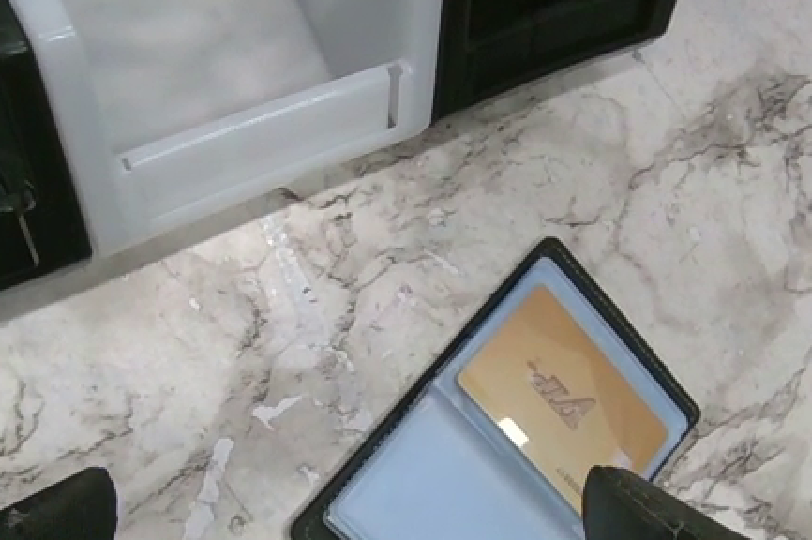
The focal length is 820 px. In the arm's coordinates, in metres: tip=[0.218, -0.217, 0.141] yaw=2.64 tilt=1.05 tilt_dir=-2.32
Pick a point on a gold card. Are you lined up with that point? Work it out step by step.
Gold card: pixel (542, 381)
Going straight down, the gripper lands at: (203, 483)
Error right in the image ≈ 0.127 m
Error up in the image ≈ 0.039 m
Image right, in the arm's axes = (cos(yaw), sin(yaw)) = (cos(2.64), sin(2.64)) = (-0.877, 0.481)
Image up, in the arm's axes = (-sin(yaw), cos(yaw)) = (-0.481, -0.877)
Move = error right * image right + error up * image up = 0.127 * (-0.877, 0.481) + 0.039 * (-0.481, -0.877) = (-0.130, 0.027) m
Goal = tip + move = (0.218, -0.217) + (-0.130, 0.027) = (0.088, -0.190) m
Distance to move = sqrt((-0.130)^2 + 0.027^2) = 0.133 m
Lined up (within 0.02 m)? 0.133 >= 0.02, so no
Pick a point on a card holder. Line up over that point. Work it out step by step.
Card holder: pixel (437, 531)
Going straight down, the gripper lands at: (203, 483)
Error right in the image ≈ 0.083 m
Error up in the image ≈ -0.017 m
Image right, in the arm's axes = (cos(yaw), sin(yaw)) = (cos(2.64), sin(2.64)) = (-0.877, 0.481)
Image up, in the arm's axes = (-sin(yaw), cos(yaw)) = (-0.481, -0.877)
Move = error right * image right + error up * image up = 0.083 * (-0.877, 0.481) + (-0.017) * (-0.481, -0.877) = (-0.065, 0.055) m
Goal = tip + move = (0.218, -0.217) + (-0.065, 0.055) = (0.153, -0.162) m
Distance to move = sqrt((-0.065)^2 + 0.055^2) = 0.085 m
Lined up already (within 0.02 m)? 0.085 >= 0.02, so no
